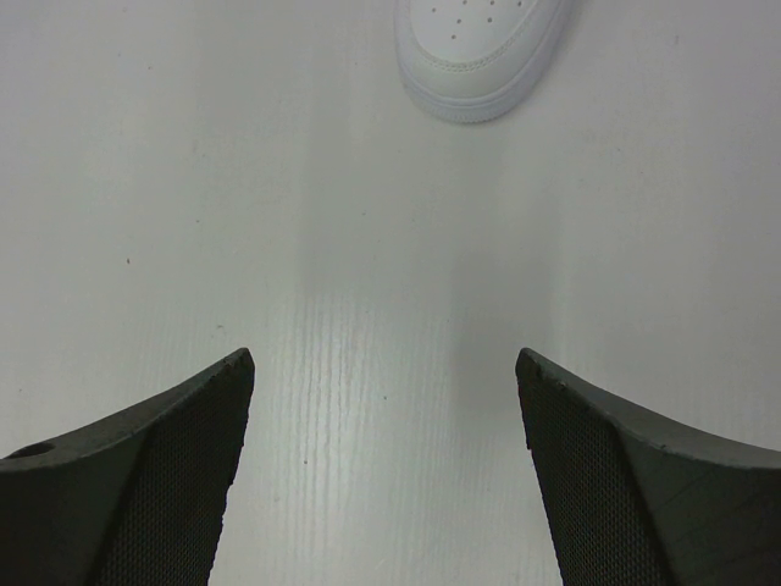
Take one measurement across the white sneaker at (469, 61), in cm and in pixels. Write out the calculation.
Actual span: about 8.0 cm
Opposite edges: (399, 61), (548, 61)
Span in pixels = 548 - 399 = 149 px
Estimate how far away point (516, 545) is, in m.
0.247
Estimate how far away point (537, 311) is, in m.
0.257
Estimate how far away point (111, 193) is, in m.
0.325
